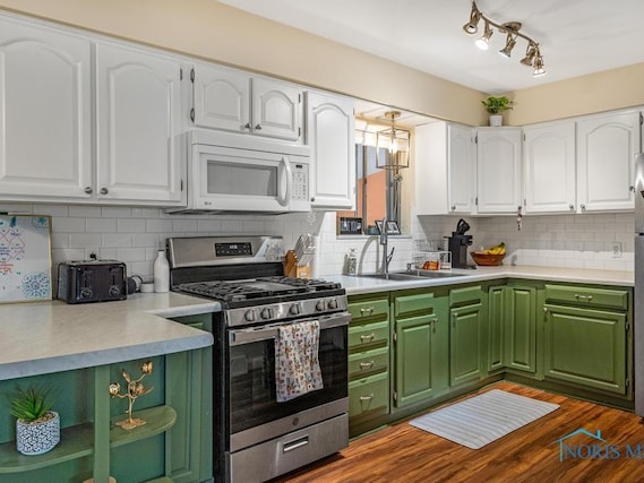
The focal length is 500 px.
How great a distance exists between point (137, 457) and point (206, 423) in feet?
1.06

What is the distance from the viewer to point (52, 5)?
90.0 inches

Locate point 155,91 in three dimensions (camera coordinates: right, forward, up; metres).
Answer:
(-0.86, 2.57, 0.78)

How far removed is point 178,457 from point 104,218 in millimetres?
1317

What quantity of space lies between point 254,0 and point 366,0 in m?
0.64

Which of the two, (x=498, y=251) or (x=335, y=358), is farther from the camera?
(x=498, y=251)

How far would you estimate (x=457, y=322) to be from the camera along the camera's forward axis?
376cm

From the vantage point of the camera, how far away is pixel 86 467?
190 cm

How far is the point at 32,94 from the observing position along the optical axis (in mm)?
2211

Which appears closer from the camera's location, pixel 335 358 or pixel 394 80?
pixel 335 358

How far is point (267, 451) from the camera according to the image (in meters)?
2.51

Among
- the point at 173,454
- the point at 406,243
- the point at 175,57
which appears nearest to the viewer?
the point at 173,454

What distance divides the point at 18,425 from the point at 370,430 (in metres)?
2.10

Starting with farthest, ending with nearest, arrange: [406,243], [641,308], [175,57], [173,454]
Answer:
1. [406,243]
2. [641,308]
3. [175,57]
4. [173,454]

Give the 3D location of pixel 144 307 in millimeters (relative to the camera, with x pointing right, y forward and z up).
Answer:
(-823, 2310, -304)

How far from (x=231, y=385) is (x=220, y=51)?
1.86 metres

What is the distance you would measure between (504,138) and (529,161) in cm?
30

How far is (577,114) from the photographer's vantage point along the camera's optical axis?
13.8 ft

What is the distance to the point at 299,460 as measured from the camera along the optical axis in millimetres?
2634

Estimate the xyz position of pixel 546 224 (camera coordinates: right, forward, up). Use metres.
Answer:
(2.07, 4.65, 0.16)

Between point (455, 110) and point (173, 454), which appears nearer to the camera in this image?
point (173, 454)

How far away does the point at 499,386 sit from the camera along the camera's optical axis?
411 centimetres

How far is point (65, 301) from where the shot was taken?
244cm
